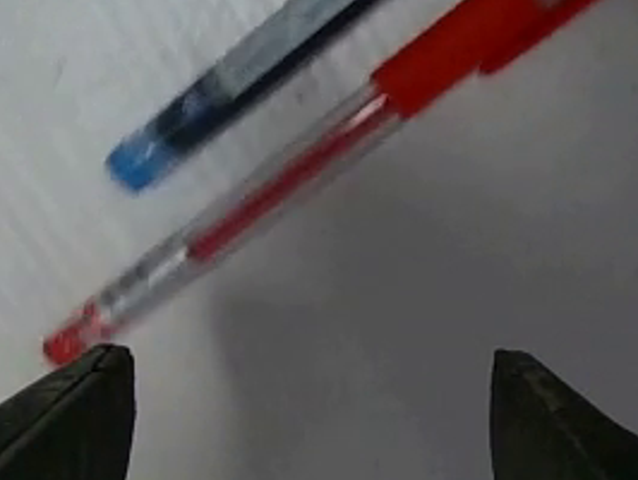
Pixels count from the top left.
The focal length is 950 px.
Operator: Report the depth difference of the spot at <281, 423> with respect to the spot at <101, 440>.
Robot: It's 2.3 inches farther away.
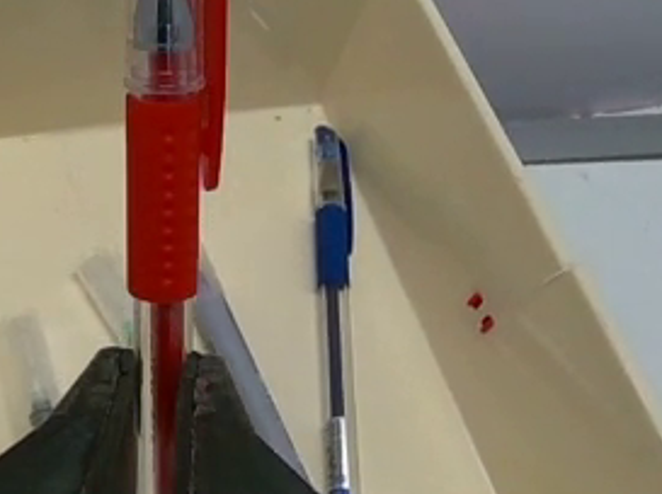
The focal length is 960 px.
Operator: Report the depth difference of the spot at <6, 243> with respect to the spot at <158, 15>.
Robot: It's 6.7 inches farther away.
